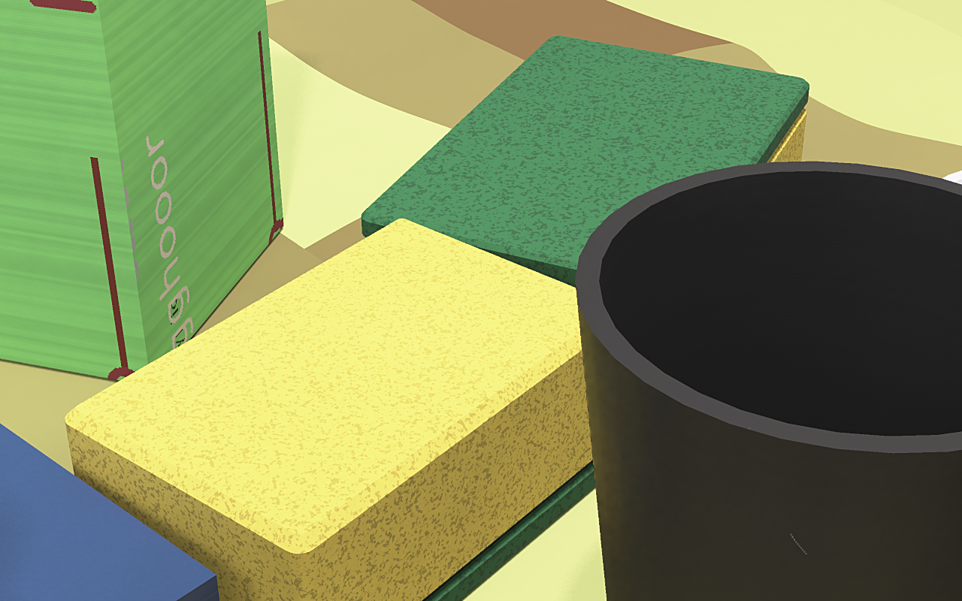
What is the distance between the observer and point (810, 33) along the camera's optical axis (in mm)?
504

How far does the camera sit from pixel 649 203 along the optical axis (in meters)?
0.221

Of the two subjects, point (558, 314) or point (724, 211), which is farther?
point (558, 314)

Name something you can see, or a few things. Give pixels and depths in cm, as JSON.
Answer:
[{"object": "sponge", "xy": [357, 427], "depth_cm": 26.9}]

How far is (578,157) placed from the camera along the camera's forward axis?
359 mm

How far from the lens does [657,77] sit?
1.297 ft

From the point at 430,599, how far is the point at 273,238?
141 millimetres

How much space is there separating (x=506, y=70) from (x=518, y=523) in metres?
0.213

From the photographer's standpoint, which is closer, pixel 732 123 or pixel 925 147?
pixel 732 123

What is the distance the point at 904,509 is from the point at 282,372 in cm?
13.2

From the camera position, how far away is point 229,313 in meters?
0.369

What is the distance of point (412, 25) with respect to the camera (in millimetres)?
510

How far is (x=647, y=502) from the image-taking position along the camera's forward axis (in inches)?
7.73

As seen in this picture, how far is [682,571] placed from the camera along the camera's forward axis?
198 millimetres

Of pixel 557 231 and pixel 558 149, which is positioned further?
pixel 558 149

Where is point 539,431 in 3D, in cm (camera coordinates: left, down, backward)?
(-1.0, 2.3, -29.0)

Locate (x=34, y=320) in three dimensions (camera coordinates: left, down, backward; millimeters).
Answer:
(94, 4, -344)

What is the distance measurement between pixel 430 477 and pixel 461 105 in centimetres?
21.2
